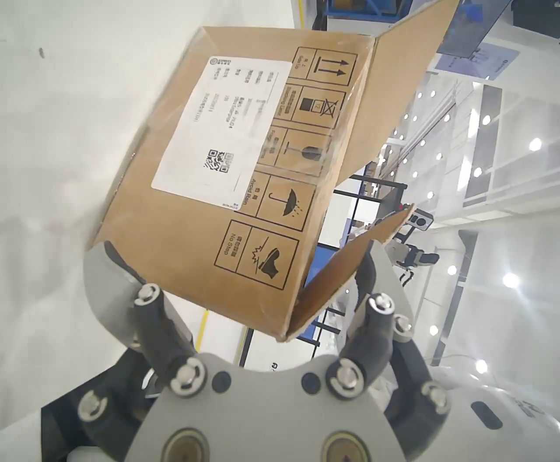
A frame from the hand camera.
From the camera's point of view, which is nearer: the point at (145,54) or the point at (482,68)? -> the point at (145,54)
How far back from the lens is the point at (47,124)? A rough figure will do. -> around 11 cm
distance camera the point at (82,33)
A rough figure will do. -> around 11 cm
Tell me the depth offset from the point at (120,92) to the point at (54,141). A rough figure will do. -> around -3 cm
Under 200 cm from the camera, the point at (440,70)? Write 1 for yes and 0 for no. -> 0
